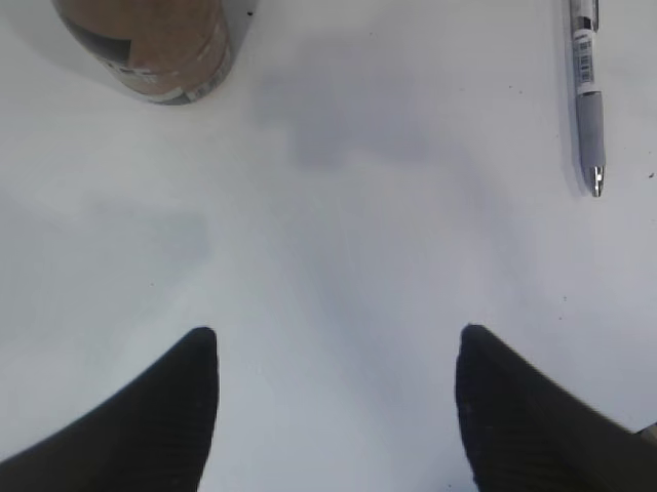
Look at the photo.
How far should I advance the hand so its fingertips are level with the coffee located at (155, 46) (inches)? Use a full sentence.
Depth-wise, along the approach, the coffee located at (155, 46) lies in front of the fingers by 3.5 in.

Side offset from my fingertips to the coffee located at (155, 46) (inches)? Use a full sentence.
Laterally, the coffee located at (155, 46) lies away from the gripper tips by 2.5 in left.

